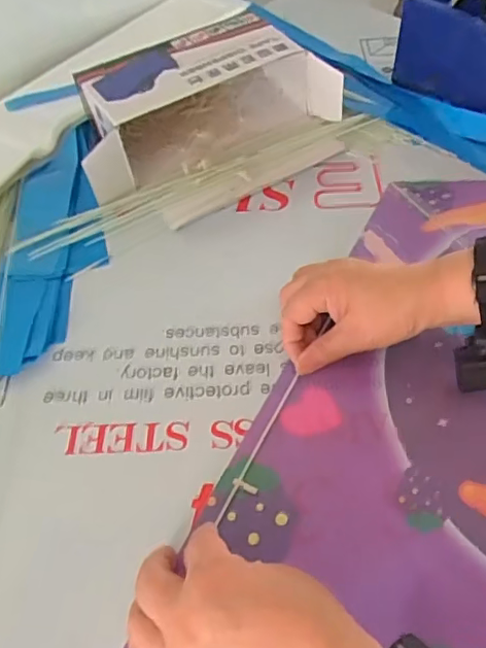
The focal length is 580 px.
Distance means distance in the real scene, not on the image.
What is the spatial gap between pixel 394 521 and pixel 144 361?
8.75 inches

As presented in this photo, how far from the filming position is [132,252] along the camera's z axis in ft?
1.761

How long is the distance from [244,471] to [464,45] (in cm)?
47.1

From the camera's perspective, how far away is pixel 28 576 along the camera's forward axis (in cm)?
38.4

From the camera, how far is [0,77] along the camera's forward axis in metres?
0.718

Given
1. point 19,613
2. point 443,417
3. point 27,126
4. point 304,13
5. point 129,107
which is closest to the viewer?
point 19,613

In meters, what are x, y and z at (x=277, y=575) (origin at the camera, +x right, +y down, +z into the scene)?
(0.018, 0.129, 0.299)

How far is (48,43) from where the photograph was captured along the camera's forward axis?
74.2 centimetres

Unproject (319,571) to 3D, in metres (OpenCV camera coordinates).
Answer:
(0.048, 0.153, 0.359)

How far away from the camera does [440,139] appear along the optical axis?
588 mm

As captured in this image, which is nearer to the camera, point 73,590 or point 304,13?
point 73,590

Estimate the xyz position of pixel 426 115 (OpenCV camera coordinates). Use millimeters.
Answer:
(197, -223, 605)

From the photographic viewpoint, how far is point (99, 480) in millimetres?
413

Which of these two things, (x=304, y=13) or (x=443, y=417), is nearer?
(x=443, y=417)

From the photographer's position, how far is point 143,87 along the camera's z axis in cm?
55.7

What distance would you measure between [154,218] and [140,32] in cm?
33.9

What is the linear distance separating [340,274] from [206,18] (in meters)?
0.543

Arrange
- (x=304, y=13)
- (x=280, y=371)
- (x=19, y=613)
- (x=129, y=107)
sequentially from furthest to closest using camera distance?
(x=304, y=13)
(x=129, y=107)
(x=280, y=371)
(x=19, y=613)

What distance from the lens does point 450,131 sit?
0.587 meters

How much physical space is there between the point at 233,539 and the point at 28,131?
0.456 m

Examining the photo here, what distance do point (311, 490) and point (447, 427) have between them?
108 mm

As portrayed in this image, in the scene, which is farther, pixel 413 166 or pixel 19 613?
pixel 413 166

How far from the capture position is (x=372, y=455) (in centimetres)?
40.0
